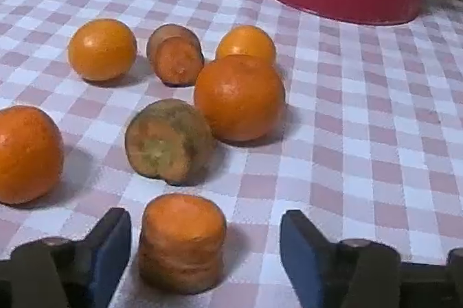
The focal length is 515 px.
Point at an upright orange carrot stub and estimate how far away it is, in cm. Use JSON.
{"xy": [183, 241], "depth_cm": 15.7}
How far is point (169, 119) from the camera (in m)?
0.20
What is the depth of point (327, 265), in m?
0.10
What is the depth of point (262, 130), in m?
0.23
